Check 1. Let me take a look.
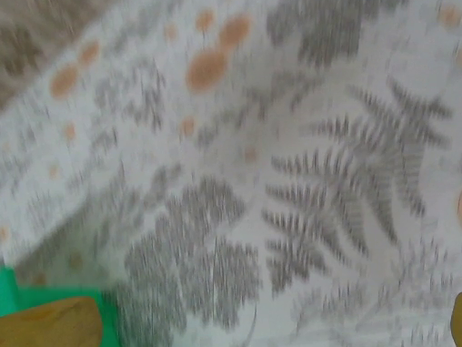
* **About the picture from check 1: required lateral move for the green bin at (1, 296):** left
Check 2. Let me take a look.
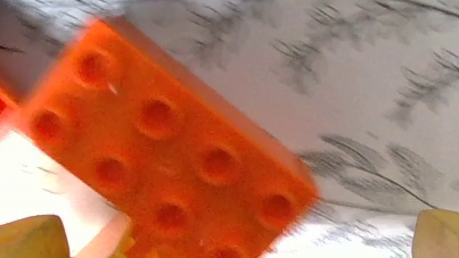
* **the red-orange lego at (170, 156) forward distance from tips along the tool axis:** 0.8 centimetres
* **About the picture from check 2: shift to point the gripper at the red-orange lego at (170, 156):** left 1.5 centimetres, then up 1.4 centimetres
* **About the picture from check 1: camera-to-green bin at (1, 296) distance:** 20.4 centimetres
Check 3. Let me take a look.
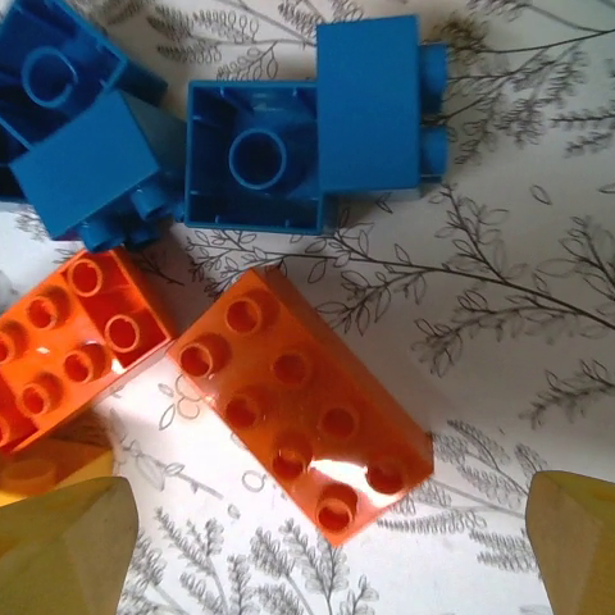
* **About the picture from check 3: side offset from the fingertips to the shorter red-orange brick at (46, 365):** left 7.3 centimetres
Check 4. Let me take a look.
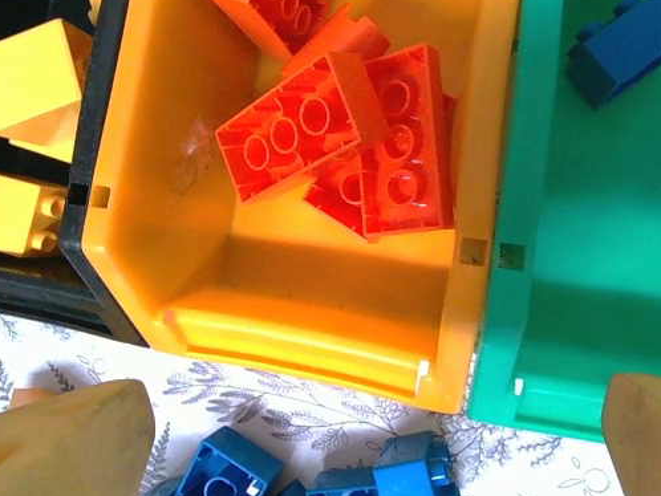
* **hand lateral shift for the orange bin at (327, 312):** left 1.8 centimetres
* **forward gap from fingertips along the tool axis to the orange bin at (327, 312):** 9.9 centimetres
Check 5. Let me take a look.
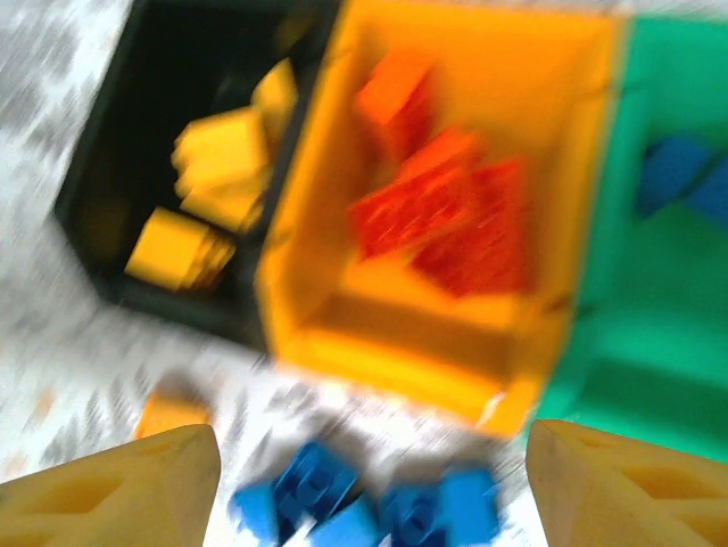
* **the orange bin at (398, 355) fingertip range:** 11.3 centimetres
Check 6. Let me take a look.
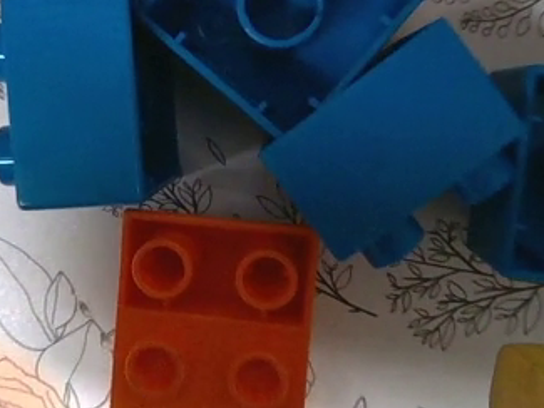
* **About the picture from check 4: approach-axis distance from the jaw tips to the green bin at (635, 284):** 9.5 centimetres
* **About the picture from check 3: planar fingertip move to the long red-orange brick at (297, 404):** left 0.7 centimetres, then up 0.3 centimetres
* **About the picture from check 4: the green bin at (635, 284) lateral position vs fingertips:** right 10.0 centimetres
